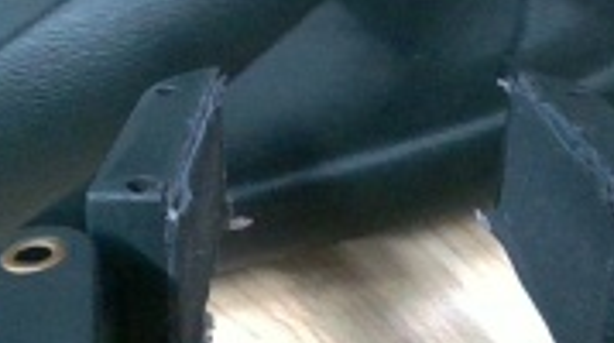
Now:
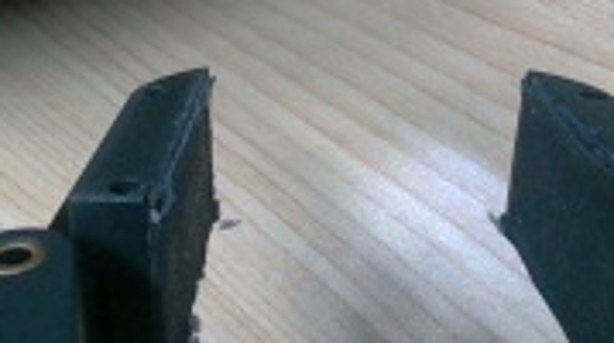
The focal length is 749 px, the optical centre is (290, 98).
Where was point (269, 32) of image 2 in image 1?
hidden
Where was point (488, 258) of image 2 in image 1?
out of view
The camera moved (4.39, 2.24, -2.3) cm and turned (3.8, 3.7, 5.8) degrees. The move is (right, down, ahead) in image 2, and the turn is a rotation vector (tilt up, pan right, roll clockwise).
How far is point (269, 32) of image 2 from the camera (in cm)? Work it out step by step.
In image 1: hidden, so can't triangulate
Estimated depth ~ 17.8 cm
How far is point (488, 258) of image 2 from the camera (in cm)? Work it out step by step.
In image 1: out of view, so can't triangulate
Estimated depth ~ 13.7 cm
